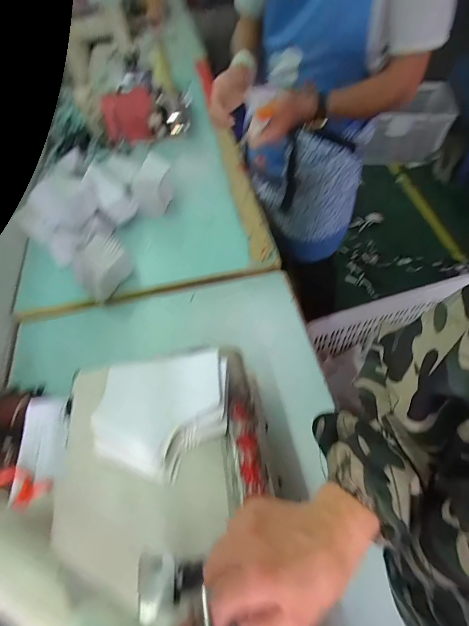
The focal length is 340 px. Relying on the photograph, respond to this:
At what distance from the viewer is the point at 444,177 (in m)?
2.287

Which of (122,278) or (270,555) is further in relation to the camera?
(122,278)

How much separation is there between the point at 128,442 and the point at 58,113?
1262 millimetres

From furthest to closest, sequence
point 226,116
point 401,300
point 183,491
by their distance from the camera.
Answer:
1. point 401,300
2. point 226,116
3. point 183,491

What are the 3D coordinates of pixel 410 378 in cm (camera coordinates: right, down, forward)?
(15.6, 5.7, 29.9)

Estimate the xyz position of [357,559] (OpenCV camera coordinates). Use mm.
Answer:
(93, 186, 256)

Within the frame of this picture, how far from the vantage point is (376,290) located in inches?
64.88

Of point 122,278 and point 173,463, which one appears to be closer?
point 173,463

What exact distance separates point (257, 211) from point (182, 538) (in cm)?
63.7

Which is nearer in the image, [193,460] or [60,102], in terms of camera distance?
[193,460]

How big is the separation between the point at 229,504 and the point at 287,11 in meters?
0.941

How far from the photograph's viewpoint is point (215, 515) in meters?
0.334

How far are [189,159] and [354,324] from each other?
2.474 ft

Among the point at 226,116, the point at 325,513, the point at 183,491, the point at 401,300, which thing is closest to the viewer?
the point at 325,513

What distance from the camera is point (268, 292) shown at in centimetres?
64.9

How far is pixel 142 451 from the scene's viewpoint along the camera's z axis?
363 mm

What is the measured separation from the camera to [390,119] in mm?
2146

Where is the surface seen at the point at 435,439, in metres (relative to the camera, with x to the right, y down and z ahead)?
(0.169, 0.106, 0.285)

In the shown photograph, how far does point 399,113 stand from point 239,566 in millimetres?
2612

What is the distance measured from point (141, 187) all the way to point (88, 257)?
23.0 cm

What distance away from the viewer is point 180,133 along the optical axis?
0.955 m

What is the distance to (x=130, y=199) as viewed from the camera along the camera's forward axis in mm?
771

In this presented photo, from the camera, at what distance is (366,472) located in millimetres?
268
